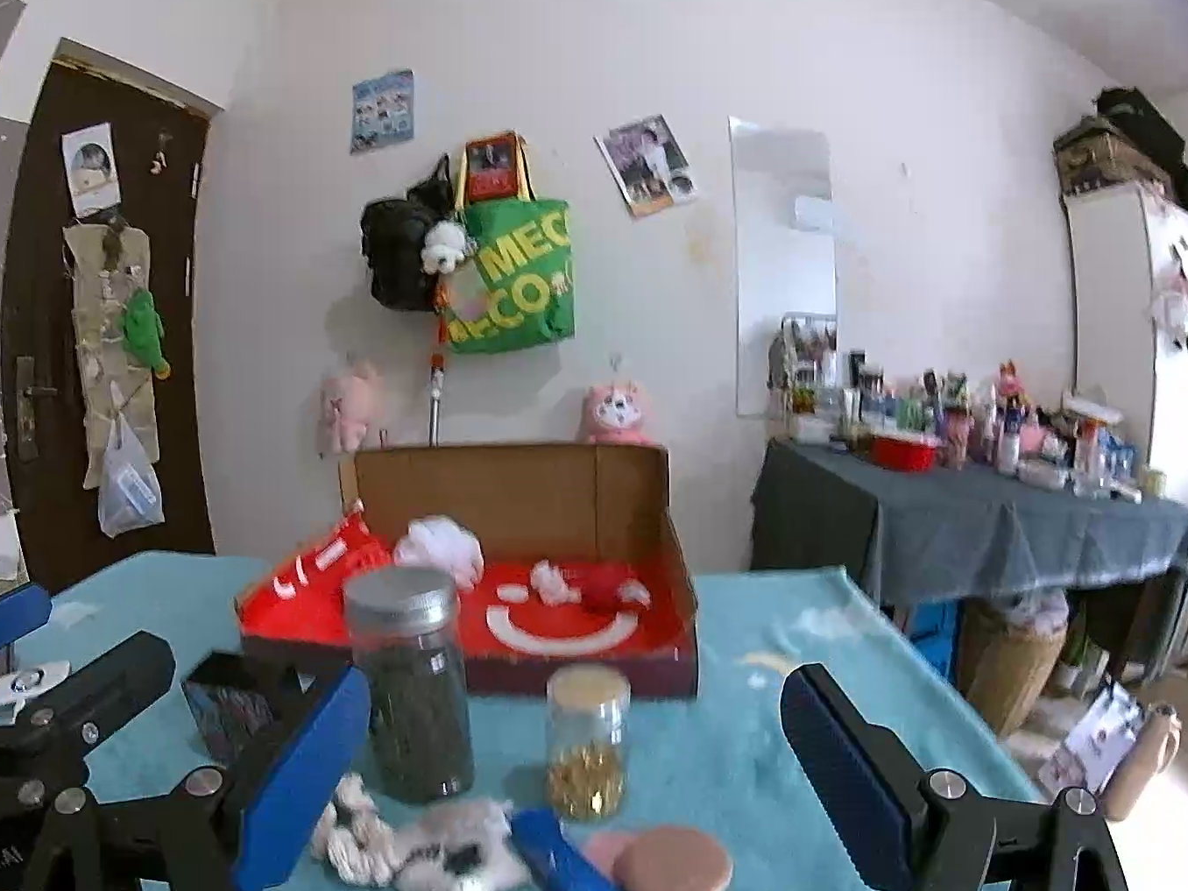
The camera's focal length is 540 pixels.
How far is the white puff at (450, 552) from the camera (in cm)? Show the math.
Actual size ≈ 8.7 cm
Opposite edges: (406, 533), (483, 567)
Apparent size = √((483 − 406)² + (567 − 533)²) = 84 px
Depth = focal length × actual size / apparent size = 540 × 8.7 / 84 = 55.9 cm
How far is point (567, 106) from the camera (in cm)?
120.5
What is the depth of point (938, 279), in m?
1.238
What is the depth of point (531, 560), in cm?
61.4
